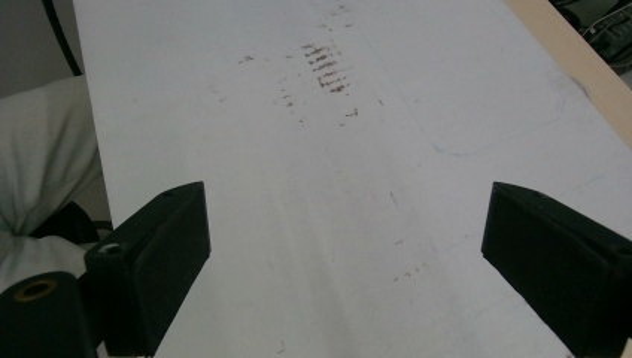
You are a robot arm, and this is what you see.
As far as I can tell, point (504, 121) is 34cm from the camera.
Of point (532, 264) and point (602, 126), the more remote from the camera is point (602, 126).
The Euclidean distance from point (608, 117) to point (289, 206) measures 38cm.
Relative to the camera, point (215, 124) sits at a depth of 32cm.
The range from the camera to point (608, 117) is 37cm.
The camera sees point (289, 206) at a depth of 29cm.
